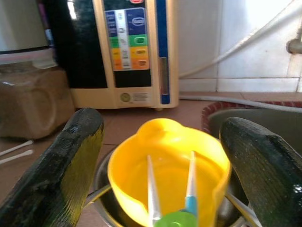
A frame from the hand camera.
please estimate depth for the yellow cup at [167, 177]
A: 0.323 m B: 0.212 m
B
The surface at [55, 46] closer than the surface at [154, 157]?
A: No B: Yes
A
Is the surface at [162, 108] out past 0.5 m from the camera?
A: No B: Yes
A
